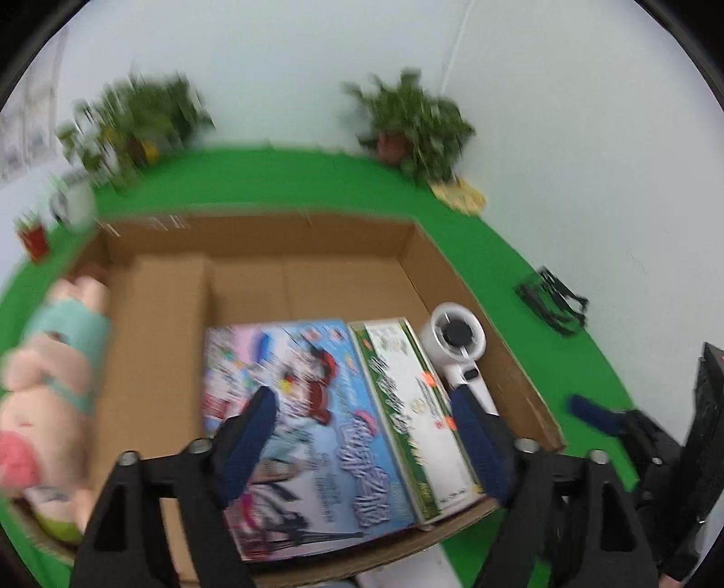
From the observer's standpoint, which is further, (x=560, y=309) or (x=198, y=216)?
(x=560, y=309)

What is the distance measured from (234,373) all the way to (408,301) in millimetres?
222

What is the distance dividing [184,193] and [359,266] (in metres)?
0.44

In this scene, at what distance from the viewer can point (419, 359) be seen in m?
0.22

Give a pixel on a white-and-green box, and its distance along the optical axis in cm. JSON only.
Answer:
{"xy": [407, 398], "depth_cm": 19.5}

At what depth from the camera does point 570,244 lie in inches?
19.47

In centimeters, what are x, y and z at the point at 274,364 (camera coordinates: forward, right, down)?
(19.2, -6.4, 3.6)

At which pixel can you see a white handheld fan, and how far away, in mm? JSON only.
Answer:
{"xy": [457, 344], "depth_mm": 220}

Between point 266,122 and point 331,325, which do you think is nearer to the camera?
point 331,325

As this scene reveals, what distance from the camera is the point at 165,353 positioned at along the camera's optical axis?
0.477 feet

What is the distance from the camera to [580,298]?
1.408 feet

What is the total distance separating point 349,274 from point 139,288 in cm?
24.0

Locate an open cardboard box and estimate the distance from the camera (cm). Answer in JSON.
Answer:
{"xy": [317, 244], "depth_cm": 33.2}

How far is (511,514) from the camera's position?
0.151ft

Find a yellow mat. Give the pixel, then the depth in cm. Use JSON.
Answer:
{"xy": [459, 192], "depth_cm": 80.4}

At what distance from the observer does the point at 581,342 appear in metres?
0.40

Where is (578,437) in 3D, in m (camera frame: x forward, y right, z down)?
(0.245, 0.269, 0.153)

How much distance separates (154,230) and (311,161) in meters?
0.65

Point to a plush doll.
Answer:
[50, 362]

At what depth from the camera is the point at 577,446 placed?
235 millimetres

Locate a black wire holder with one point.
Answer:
[552, 299]

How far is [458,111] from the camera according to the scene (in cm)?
70.8

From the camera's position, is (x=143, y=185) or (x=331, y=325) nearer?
(x=331, y=325)
